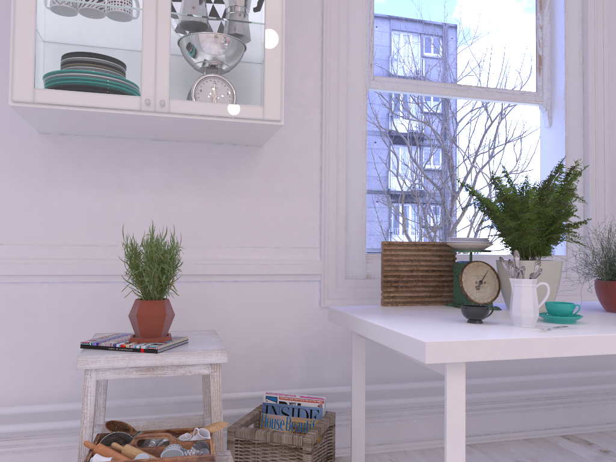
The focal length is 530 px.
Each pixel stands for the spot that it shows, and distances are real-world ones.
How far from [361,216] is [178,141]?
82cm

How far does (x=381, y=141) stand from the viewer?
5897 millimetres

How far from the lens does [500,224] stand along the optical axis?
1.77 metres

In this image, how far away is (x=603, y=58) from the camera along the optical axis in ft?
8.50

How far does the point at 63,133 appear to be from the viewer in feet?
6.36

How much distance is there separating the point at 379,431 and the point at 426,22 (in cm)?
186

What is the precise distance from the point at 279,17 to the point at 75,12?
0.63 m

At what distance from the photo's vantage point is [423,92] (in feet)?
8.16

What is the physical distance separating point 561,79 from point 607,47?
0.87 feet

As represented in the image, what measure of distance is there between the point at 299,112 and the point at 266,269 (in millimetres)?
653

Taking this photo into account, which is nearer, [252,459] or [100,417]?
[252,459]

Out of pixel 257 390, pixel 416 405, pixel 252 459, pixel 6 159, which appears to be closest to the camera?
pixel 252 459

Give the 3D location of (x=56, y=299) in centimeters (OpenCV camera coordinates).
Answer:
(-91, 25, 193)

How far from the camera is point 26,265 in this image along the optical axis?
6.19ft

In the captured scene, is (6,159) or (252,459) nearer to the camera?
(252,459)

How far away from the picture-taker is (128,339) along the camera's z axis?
5.14 ft

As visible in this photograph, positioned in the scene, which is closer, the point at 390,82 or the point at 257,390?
the point at 257,390

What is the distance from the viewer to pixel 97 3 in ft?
5.32

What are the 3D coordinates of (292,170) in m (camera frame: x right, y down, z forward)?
(-0.06, -0.25, 2.17)

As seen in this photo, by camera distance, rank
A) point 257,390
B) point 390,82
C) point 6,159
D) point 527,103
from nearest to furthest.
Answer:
point 6,159, point 257,390, point 390,82, point 527,103

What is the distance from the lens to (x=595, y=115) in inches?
101

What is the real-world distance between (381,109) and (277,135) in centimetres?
398

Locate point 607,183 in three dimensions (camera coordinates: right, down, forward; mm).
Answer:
(1442, -230, 2571)
